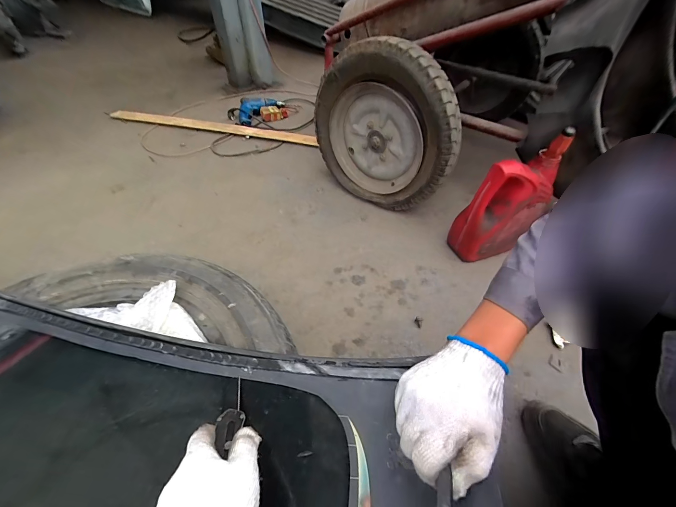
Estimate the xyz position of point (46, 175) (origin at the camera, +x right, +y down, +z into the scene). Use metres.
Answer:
(-1.050, -0.282, 1.043)

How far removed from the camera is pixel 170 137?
1248 mm

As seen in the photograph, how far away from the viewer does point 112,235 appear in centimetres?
87.7

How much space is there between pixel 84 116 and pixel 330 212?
1.31 meters

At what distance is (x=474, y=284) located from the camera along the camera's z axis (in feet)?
2.55

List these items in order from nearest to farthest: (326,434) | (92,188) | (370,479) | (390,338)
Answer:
1. (370,479)
2. (326,434)
3. (390,338)
4. (92,188)

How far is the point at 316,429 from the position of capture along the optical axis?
0.33 metres

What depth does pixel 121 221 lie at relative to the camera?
909mm

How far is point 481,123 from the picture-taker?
920mm

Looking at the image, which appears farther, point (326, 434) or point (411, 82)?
point (411, 82)

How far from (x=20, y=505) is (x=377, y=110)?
968 mm

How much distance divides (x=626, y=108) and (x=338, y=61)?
0.77m

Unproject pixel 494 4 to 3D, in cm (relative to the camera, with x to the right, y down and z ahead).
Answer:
(40.2, -64.1, 74.3)

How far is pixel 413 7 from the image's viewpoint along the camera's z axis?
0.90 metres

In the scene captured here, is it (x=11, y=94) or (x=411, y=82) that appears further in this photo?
(x=11, y=94)

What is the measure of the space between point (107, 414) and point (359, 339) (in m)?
0.45

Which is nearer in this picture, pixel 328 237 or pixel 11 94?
pixel 328 237

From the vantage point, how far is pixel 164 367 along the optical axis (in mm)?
393

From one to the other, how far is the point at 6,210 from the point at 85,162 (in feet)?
0.97

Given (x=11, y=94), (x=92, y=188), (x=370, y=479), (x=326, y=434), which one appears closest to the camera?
(x=370, y=479)

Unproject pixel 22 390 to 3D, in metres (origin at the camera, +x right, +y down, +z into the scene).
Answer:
(-0.413, 0.180, 0.378)

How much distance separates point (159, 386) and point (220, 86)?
1770 millimetres

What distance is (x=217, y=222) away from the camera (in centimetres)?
91.7
